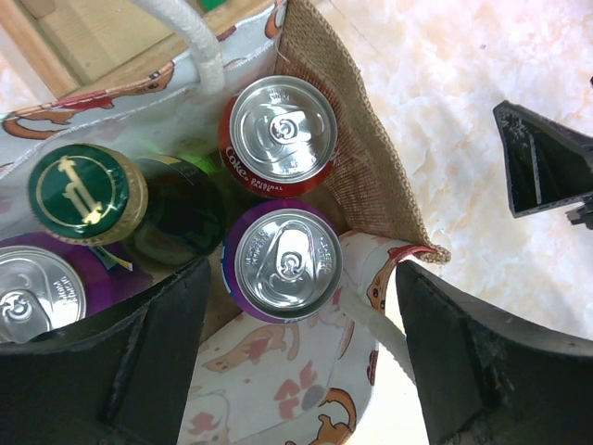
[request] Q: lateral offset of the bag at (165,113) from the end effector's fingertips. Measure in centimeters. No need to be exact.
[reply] left by 7 cm
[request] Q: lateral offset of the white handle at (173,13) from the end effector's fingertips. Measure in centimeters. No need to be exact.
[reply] left by 4 cm
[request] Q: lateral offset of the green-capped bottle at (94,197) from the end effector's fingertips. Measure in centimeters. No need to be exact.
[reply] left by 5 cm
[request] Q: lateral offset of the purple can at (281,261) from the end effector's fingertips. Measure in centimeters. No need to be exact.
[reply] left by 1 cm
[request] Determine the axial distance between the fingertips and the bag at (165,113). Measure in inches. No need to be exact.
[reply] 3 in
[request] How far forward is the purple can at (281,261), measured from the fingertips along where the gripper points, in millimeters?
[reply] 17 mm
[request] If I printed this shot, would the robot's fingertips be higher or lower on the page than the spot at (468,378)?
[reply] higher
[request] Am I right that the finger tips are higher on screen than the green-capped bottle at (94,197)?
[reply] no
